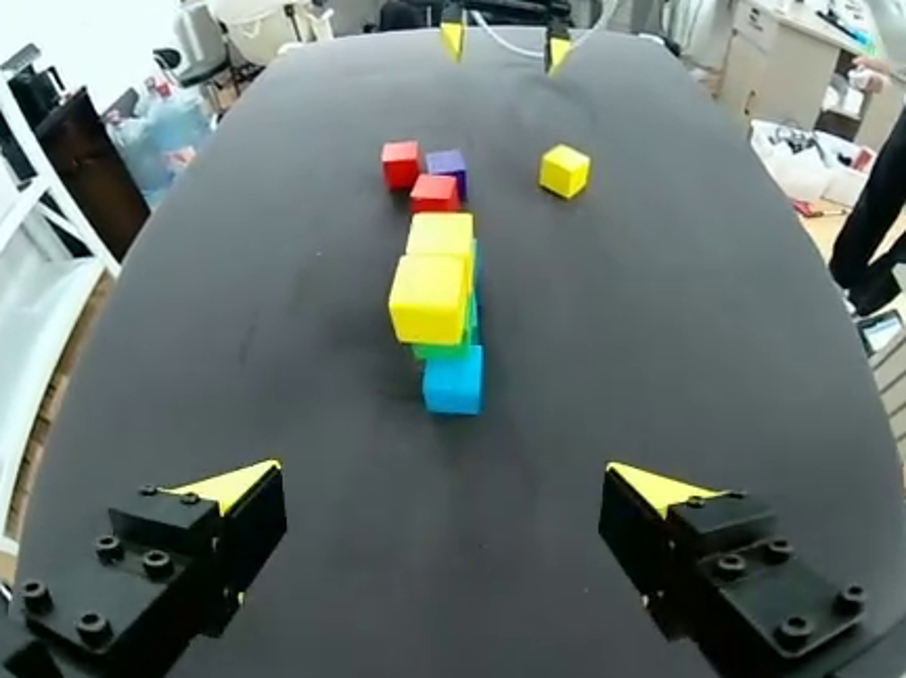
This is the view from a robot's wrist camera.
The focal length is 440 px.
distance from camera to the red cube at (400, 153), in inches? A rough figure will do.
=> I'd estimate 14 in.
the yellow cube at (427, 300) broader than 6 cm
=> No
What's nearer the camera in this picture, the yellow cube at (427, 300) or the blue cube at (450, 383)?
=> The nearer one is the yellow cube.
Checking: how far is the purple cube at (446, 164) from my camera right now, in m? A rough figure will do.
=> 0.35 m, roughly.
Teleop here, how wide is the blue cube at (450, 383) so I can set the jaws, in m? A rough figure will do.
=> I'd say 0.03 m.
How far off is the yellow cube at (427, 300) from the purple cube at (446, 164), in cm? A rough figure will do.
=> Around 20 cm.
